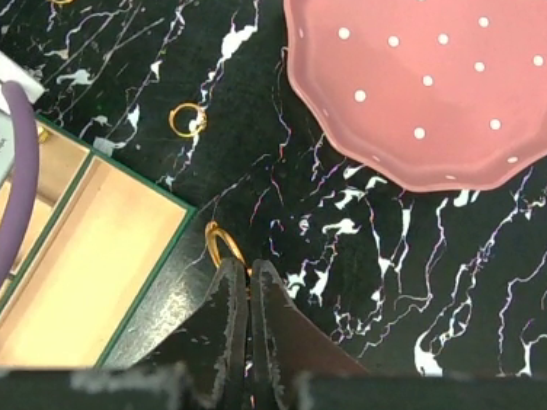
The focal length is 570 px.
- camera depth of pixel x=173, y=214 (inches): 13.6
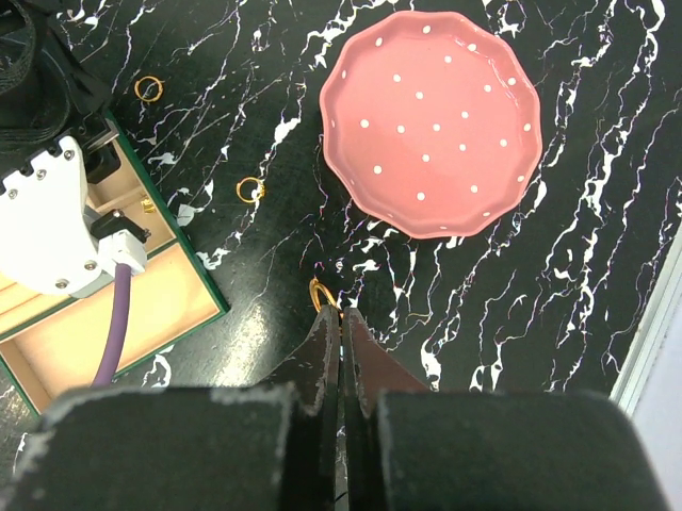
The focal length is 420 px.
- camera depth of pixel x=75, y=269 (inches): 8.7
